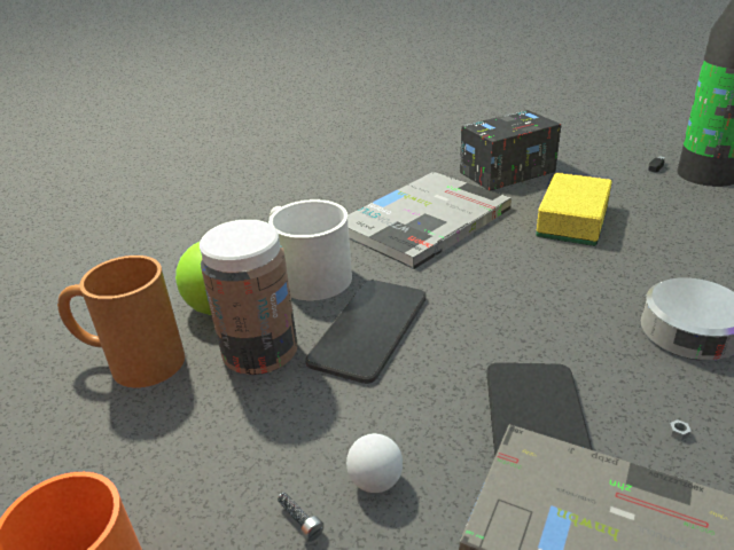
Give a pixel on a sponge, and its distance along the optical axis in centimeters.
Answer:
(574,209), 70.5 centimeters

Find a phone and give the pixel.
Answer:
(366, 331)

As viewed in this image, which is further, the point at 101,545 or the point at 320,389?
the point at 320,389

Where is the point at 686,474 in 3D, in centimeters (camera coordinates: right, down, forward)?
(22.7, 14.2, 44.4)

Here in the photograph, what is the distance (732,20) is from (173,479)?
2.508 feet

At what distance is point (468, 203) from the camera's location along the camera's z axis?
0.776 m

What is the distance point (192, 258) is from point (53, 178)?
19.13 inches

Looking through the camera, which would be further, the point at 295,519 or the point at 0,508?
the point at 0,508

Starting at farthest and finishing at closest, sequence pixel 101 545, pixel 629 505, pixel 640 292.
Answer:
pixel 640 292, pixel 101 545, pixel 629 505

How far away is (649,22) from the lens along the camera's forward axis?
159.0cm

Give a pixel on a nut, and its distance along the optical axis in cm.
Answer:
(679, 433), 46.8 cm

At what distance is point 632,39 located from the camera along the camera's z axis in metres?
1.457

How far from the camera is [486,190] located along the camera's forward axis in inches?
31.58

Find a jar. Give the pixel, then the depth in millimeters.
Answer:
(249,296), 503 millimeters

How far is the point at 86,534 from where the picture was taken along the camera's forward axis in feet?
1.315

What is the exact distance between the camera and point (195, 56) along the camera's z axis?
153.4 cm

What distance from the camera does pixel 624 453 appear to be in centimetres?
46.3

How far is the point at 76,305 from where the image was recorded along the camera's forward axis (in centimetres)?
66.1

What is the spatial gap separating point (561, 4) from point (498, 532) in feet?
6.263

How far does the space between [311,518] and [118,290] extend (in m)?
0.279

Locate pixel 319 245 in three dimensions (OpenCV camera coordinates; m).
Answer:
(-0.047, -0.029, 0.613)
